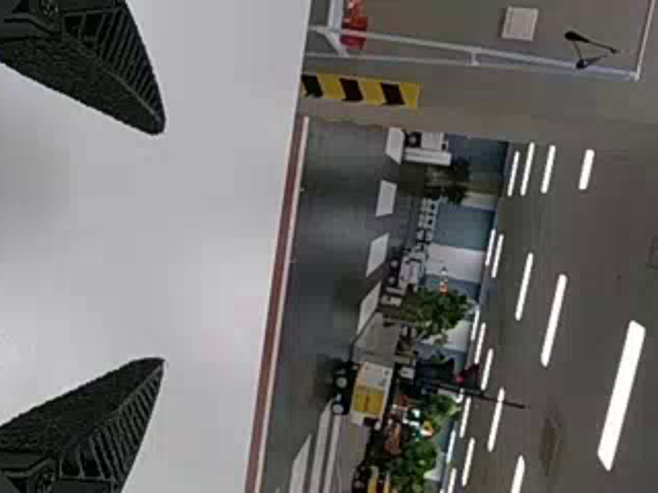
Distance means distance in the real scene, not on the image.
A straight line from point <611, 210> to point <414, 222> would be 7.86 metres long.
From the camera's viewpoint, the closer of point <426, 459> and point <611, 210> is point <611, 210>.
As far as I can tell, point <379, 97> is 1.98 metres from the camera.
